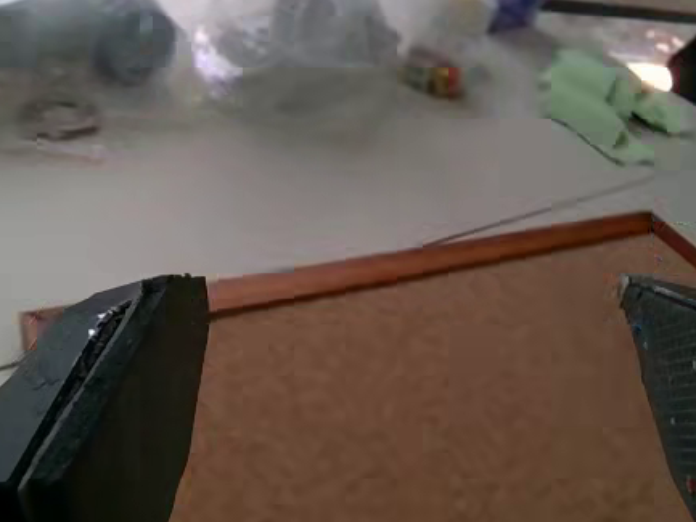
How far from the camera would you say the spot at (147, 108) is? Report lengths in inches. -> 14.7 inches
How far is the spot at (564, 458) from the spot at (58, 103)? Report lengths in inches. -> 12.5 inches
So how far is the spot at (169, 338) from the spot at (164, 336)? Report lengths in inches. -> 0.1 inches
